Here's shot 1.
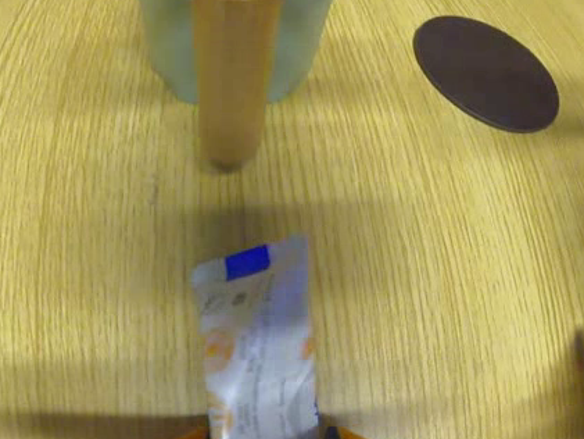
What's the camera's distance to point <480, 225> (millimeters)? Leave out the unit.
210
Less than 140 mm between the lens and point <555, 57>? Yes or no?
no
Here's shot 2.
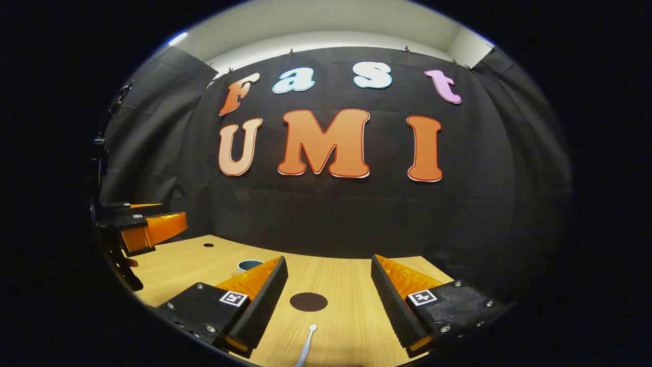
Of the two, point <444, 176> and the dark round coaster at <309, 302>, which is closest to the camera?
dark round coaster at <309, 302>
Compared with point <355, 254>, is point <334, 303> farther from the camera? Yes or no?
no
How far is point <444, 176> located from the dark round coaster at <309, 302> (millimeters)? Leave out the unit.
690
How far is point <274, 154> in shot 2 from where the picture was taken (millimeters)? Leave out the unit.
701
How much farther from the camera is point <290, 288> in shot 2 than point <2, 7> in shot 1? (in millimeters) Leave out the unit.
158
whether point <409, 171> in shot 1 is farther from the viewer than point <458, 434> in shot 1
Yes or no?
yes
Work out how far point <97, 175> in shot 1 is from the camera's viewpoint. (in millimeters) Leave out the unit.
192
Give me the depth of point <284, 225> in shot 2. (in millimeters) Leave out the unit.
719
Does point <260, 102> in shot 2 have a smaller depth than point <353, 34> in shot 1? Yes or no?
no
